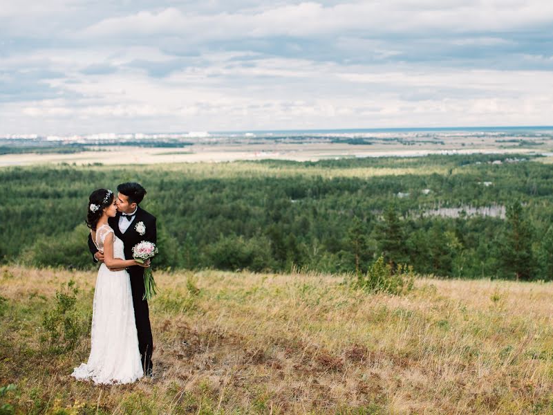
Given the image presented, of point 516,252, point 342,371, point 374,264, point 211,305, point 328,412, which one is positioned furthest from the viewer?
point 516,252

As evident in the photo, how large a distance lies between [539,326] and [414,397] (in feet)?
16.7

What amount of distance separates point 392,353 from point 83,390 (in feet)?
15.3

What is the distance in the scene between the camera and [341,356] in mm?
8137

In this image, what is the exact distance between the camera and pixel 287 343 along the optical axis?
28.9 feet

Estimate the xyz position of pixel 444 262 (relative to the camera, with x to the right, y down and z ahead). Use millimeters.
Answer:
(16199, 5296, 50114)

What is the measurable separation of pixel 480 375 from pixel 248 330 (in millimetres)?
3930

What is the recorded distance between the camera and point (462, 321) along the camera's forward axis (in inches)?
408

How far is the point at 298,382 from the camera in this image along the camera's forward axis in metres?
7.14

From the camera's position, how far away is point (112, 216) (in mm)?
6579

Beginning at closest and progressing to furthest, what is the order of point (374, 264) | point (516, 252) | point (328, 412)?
point (328, 412) < point (374, 264) < point (516, 252)

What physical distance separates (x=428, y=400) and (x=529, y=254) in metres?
42.0

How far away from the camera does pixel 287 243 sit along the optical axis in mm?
66110

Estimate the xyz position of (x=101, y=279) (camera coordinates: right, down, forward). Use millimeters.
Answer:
(-2248, 923, 6801)

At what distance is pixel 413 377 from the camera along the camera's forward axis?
7.29 metres

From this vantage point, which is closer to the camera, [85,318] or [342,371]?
[342,371]

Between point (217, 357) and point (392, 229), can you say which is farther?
point (392, 229)

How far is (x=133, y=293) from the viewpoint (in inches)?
273

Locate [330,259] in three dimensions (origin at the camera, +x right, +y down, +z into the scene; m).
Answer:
(5.73, 5.51, 55.17)

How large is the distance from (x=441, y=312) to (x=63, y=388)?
778cm

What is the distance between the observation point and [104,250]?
6.57 metres

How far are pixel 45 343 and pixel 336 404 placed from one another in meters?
4.77

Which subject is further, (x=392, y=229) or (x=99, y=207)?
(x=392, y=229)
